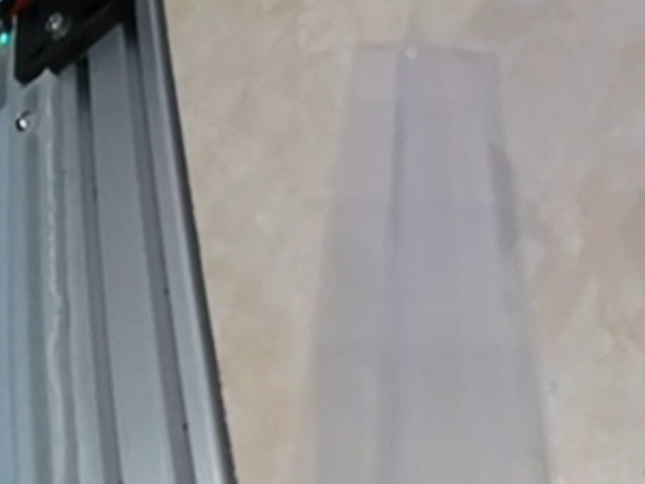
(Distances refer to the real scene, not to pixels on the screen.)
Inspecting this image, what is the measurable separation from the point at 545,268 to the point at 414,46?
10.3 centimetres

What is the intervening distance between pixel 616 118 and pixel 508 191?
35 mm

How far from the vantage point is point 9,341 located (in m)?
0.412

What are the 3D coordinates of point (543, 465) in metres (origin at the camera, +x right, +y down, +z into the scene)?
(0.052, 0.053, 0.253)

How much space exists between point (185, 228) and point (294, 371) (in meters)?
0.085

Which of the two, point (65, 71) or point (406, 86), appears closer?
point (406, 86)

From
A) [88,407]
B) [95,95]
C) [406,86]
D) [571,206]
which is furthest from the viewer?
[95,95]

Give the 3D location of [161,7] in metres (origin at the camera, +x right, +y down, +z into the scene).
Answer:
(-0.069, -0.100, 0.461)

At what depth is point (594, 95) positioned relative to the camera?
29.1 centimetres

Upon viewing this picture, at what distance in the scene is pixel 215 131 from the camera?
394 mm

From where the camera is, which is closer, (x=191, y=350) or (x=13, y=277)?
(x=191, y=350)

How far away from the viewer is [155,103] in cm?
42.7

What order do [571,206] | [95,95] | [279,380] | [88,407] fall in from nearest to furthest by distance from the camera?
1. [571,206]
2. [279,380]
3. [88,407]
4. [95,95]

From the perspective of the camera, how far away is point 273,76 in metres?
0.387

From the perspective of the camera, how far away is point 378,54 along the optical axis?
1.169 ft

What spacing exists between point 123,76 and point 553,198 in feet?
0.750

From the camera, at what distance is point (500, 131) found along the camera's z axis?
1.007 feet

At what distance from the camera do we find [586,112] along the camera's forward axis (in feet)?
0.954

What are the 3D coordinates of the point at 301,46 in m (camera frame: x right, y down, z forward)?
(-0.008, -0.070, 0.385)

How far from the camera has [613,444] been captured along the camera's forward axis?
0.799 feet

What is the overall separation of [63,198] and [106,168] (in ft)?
0.078

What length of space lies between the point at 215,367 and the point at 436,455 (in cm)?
9.0

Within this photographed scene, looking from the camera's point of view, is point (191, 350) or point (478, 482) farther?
point (191, 350)
